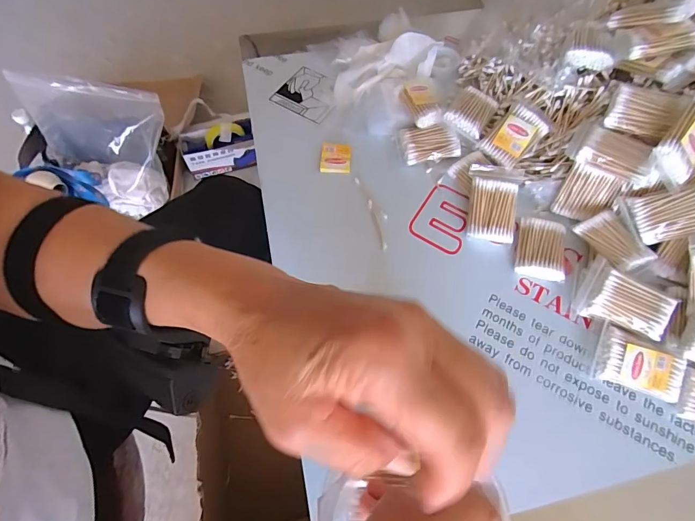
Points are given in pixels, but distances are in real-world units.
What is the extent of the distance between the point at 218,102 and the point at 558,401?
1202 millimetres

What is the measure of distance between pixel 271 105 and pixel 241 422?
1.996 feet

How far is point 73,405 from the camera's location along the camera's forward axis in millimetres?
325

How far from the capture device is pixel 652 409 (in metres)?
0.402

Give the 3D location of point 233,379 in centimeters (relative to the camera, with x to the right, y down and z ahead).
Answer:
(-24.3, 25.3, 83.4)

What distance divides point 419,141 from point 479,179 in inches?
3.98

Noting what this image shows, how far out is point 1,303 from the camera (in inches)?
9.10

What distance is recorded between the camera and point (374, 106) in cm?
54.4

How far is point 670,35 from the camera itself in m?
0.420

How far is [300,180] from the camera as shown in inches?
21.05

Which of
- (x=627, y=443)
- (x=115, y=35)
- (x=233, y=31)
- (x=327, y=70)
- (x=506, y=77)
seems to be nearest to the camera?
(x=627, y=443)

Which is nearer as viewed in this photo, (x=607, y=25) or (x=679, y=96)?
(x=679, y=96)

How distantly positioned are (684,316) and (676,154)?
177mm

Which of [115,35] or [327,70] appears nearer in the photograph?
[327,70]

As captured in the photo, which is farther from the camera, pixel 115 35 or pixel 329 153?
pixel 115 35

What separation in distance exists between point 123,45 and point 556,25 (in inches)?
52.11

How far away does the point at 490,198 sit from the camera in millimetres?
469

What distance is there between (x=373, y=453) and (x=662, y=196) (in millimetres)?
462

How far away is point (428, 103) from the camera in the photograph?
1.711 ft

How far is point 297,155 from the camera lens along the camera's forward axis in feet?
1.775

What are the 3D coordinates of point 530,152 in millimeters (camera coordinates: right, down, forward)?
(242, -142, 506)

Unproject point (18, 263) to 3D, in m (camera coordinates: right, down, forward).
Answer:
(-0.187, 0.001, 0.223)

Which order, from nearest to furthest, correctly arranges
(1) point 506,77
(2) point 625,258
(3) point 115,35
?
1. (2) point 625,258
2. (1) point 506,77
3. (3) point 115,35
